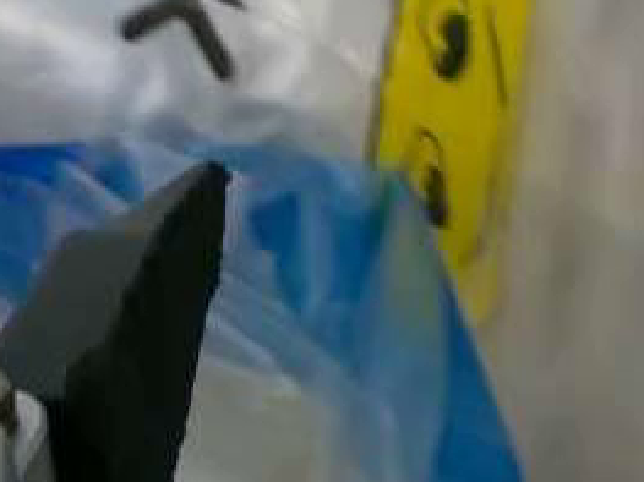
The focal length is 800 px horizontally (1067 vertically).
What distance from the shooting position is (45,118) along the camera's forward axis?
0.776 feet

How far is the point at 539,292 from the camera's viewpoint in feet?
0.869

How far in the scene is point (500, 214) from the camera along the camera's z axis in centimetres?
26.1

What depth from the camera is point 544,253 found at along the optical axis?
0.864 ft

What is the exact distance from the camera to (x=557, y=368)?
0.268 meters

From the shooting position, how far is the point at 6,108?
236 mm
